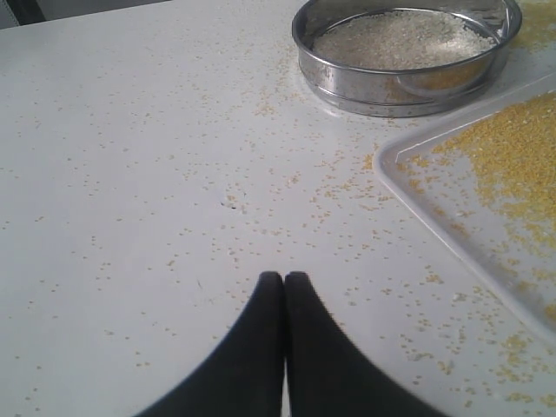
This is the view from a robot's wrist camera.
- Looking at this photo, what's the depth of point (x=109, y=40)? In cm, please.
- Approx. 57.8cm.
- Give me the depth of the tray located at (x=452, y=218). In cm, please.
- Approx. 28.7cm.
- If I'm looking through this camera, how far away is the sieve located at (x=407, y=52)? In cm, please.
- Approx. 42.9cm.
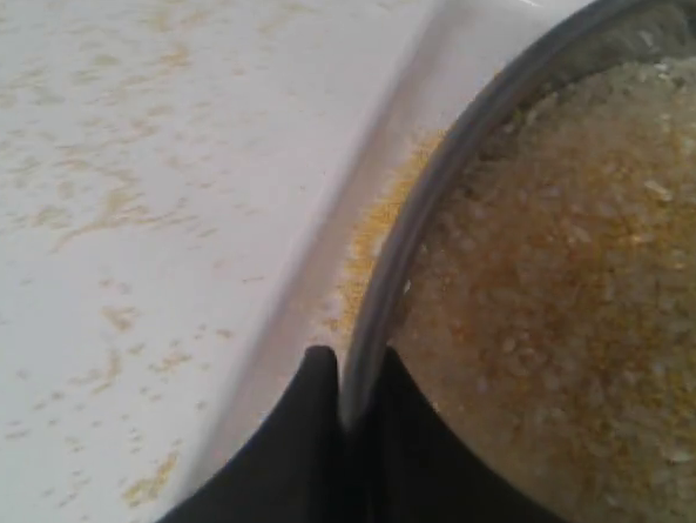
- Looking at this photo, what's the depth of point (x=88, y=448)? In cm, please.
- Approx. 19.4cm.
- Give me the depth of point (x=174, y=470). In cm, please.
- Approx. 19.2cm.
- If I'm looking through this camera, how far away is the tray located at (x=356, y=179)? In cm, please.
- Approx. 21.1cm.
